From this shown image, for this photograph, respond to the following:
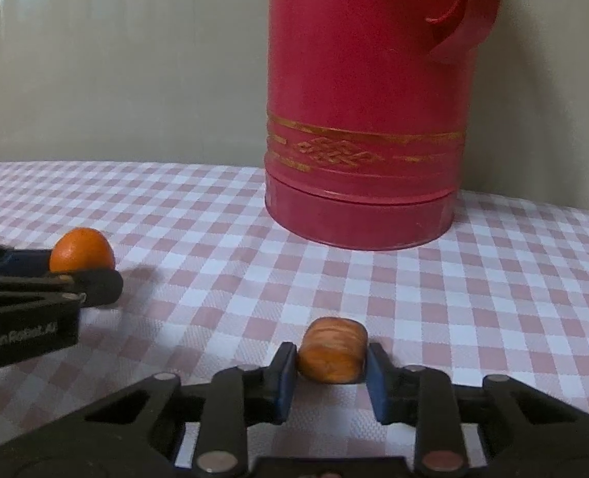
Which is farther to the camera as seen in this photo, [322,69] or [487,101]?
[487,101]

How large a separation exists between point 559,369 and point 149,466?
0.190 metres

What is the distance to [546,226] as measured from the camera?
0.898 feet

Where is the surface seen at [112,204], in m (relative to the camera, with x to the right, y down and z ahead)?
(-0.161, -0.032, 0.309)

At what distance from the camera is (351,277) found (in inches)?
8.77

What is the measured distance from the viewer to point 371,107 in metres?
0.204

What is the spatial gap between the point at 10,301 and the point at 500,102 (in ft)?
1.255

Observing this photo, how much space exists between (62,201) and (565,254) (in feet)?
1.441

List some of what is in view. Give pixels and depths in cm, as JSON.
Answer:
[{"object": "tall red thermos flask", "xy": [367, 92], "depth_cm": 20.0}]

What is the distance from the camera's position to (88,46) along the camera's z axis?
374 mm

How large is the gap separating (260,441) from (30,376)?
0.413ft

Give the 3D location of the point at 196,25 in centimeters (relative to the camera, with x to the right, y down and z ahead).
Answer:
(-10.5, -21.8, 34.1)

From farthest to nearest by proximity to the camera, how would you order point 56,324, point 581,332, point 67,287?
point 581,332, point 67,287, point 56,324

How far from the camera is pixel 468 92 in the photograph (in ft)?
0.725

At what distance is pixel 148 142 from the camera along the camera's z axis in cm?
42.3

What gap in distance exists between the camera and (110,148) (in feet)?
1.442

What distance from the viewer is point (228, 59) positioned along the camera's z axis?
353 millimetres

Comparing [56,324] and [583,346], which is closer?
[56,324]
